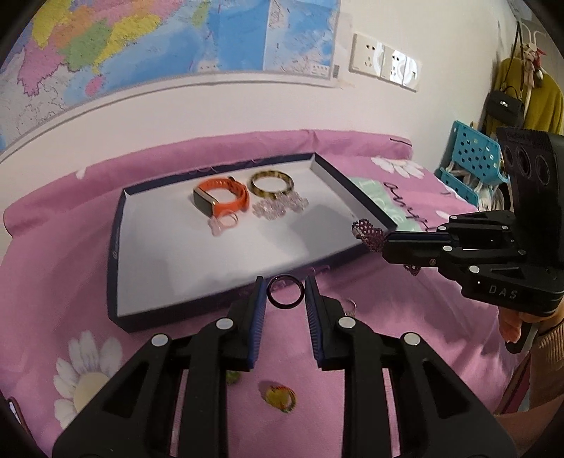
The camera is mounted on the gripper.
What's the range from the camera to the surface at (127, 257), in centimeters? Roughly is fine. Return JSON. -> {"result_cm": 18}
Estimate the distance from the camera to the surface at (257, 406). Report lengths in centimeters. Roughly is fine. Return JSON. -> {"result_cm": 11}
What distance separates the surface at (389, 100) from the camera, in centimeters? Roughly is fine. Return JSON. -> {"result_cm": 42}
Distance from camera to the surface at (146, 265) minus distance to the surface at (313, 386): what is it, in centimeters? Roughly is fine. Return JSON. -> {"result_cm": 5}
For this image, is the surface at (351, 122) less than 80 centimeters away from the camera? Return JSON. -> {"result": true}
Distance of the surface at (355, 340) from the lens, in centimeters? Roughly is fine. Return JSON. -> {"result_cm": 7}
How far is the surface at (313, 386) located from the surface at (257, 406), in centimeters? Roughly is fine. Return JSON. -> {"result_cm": 4}
